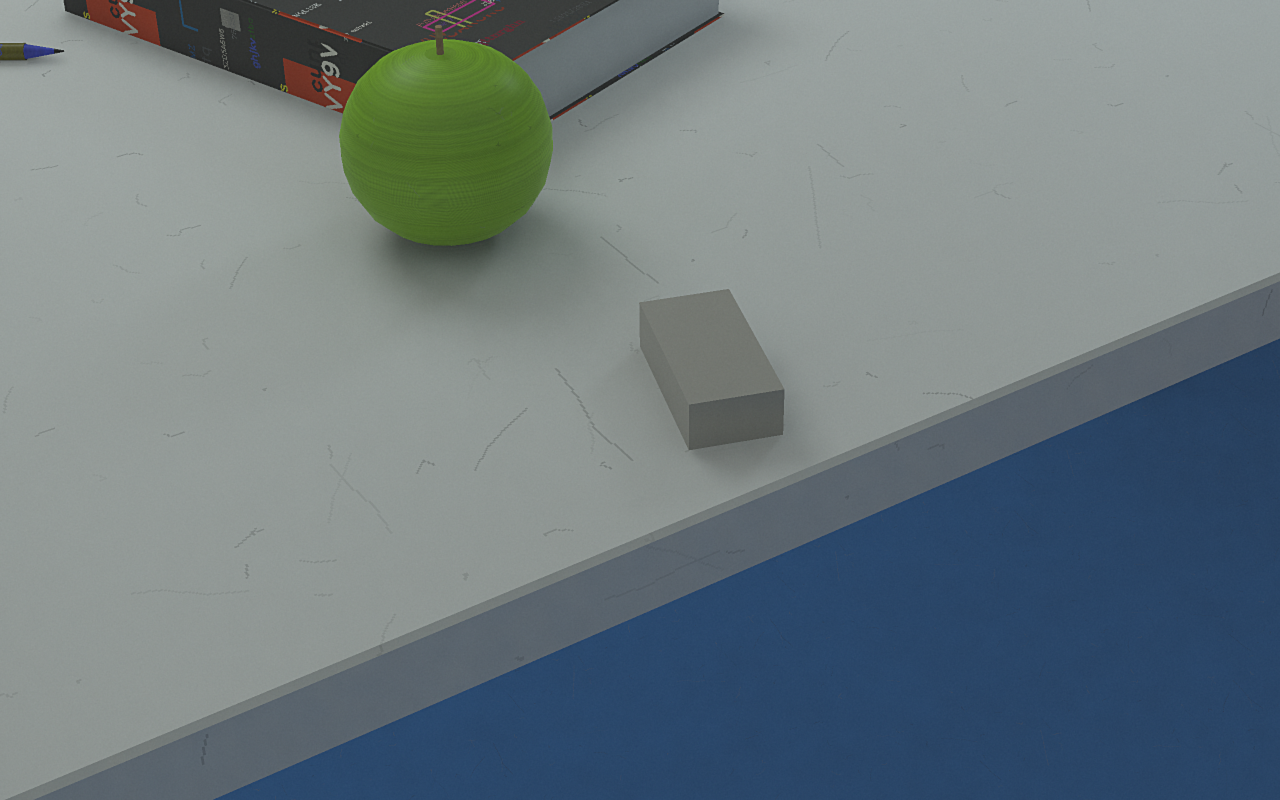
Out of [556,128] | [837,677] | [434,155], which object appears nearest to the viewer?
[434,155]

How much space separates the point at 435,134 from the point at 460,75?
2.4 cm

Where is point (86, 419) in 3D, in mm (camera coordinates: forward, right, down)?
(693, -177, 6)

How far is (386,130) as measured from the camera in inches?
29.00

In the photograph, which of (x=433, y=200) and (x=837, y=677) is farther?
(x=837, y=677)

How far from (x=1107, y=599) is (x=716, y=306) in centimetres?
142.1

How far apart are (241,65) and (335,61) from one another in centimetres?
5.7

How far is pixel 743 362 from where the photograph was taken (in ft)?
2.245

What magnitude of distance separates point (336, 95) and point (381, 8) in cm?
3.9

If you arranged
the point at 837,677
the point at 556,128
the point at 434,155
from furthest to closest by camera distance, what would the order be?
the point at 837,677 → the point at 556,128 → the point at 434,155

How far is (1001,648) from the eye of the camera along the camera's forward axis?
1998 mm

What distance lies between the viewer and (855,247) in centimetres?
77.4

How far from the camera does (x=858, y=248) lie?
2.538 feet

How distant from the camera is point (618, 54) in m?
0.881

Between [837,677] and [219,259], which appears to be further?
[837,677]

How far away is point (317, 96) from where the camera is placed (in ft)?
2.846

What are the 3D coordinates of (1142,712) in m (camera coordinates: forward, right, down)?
(1.926, 0.446, 0.277)

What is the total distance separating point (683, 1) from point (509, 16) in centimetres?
9.0

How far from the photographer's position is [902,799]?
184.3 centimetres

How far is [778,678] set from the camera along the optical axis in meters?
1.968

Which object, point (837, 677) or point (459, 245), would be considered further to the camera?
point (837, 677)

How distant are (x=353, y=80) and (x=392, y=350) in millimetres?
168

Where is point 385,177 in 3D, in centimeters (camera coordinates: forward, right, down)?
(74.0, -8.7, -7.6)
